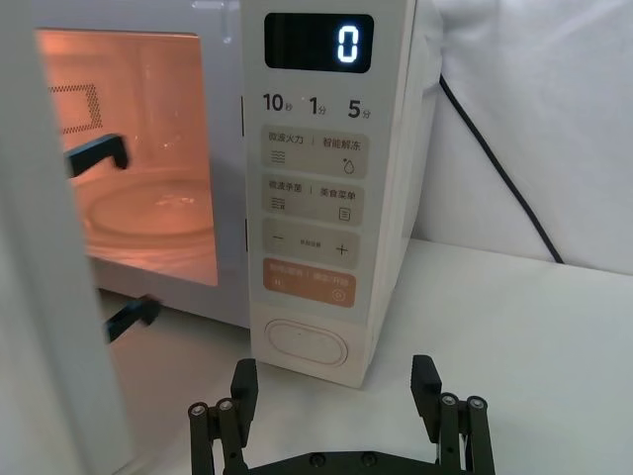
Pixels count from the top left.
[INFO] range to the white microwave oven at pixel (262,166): 8 inches
